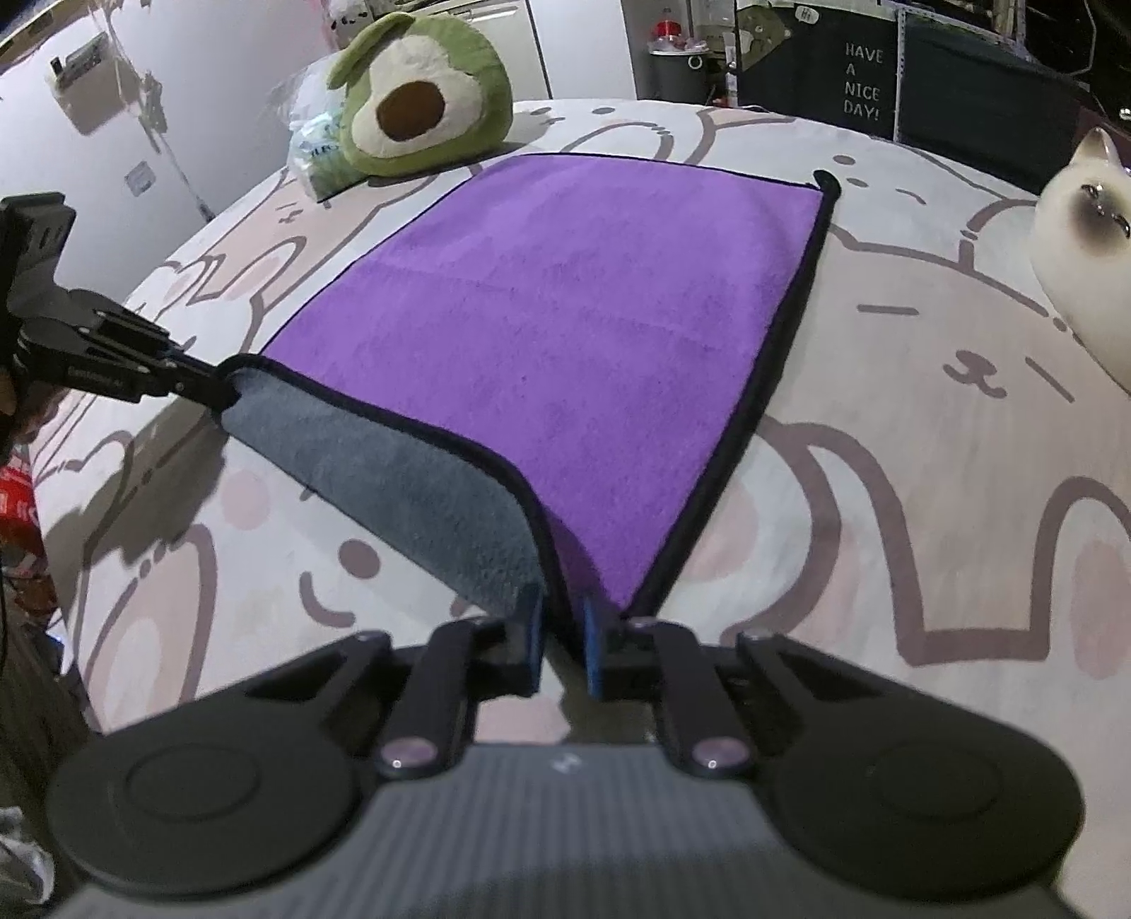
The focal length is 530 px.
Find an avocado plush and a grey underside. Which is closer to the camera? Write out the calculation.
Avocado plush: at (425, 84), depth ≈ 36.9 cm
Grey underside: at (422, 499), depth ≈ 19.0 cm
Comparison: 19.0 < 36.9
Closer to the camera: grey underside
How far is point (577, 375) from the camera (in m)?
0.228
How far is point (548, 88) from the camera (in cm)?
185.4
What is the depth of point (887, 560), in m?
0.157
